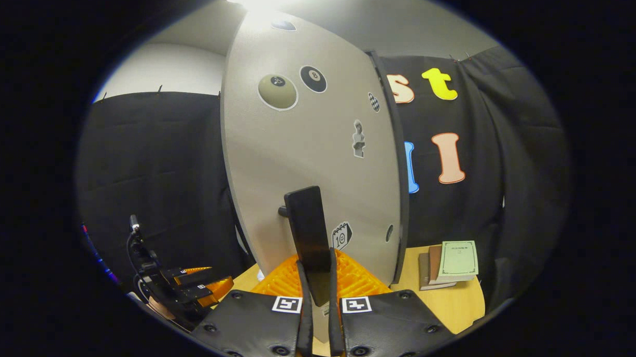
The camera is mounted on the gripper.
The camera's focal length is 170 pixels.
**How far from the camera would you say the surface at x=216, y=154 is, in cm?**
100 cm.

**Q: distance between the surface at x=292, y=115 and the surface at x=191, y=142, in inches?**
43 in.

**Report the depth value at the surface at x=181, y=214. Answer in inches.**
28 in.

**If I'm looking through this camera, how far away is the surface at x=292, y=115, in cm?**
13 cm.

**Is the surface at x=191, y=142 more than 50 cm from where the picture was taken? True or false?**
True.

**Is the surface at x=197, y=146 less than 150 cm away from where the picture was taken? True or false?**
True.

